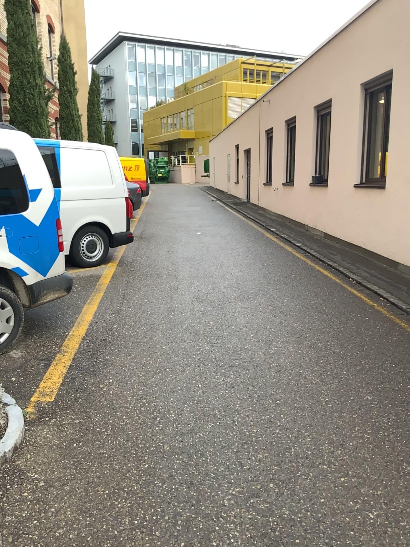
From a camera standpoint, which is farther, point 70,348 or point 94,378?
point 70,348

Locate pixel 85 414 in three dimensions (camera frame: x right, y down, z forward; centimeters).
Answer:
(-75, 92, 285)

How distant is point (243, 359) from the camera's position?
3.73m

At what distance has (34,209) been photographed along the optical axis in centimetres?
389

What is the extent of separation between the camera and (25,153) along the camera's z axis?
3.81m

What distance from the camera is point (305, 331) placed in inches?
174

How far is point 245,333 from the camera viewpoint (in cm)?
430

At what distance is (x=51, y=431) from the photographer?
2.66m

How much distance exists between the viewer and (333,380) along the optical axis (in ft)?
11.1

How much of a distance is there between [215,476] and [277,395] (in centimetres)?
97

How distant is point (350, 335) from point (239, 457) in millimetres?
2266

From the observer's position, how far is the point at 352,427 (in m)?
2.77

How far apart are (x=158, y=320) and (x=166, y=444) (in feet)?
6.72

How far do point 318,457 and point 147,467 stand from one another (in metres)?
0.92

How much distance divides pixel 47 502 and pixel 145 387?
1192 millimetres

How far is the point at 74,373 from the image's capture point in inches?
134

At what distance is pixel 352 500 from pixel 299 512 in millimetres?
286

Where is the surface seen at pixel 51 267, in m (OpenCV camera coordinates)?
(-1.35, 0.00, 4.02)

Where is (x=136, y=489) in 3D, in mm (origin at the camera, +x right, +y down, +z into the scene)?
(-329, 1080, 2211)
